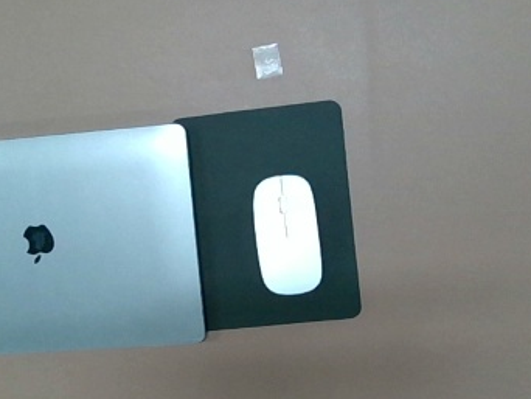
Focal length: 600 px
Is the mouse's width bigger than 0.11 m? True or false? False.
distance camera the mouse 0.57 m.
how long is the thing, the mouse 0.11 m.
